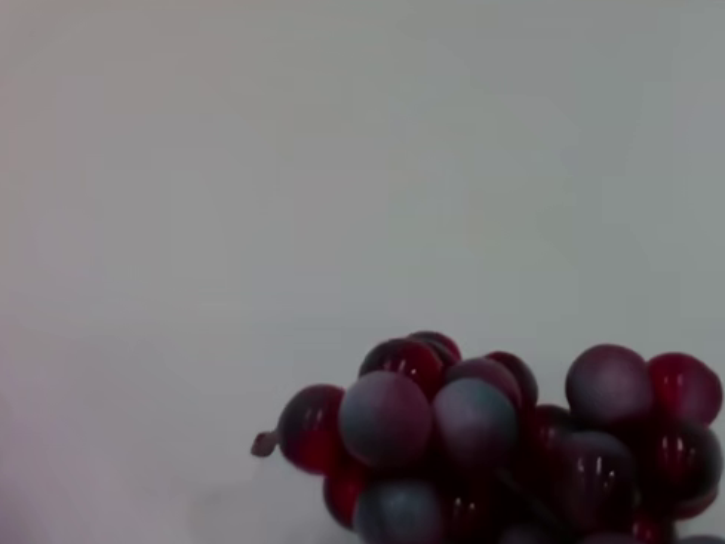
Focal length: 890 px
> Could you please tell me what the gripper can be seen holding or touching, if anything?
Nothing; no gripper is visible
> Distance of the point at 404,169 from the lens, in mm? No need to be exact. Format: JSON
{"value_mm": 352}
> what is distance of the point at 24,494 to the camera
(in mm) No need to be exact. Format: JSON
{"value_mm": 250}
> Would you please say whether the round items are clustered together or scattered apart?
They are clustered tightly together.
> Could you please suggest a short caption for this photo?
Dark red grapes against plain grey
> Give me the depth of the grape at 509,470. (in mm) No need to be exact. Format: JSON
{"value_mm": 188}
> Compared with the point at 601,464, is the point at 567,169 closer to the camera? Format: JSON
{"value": false}
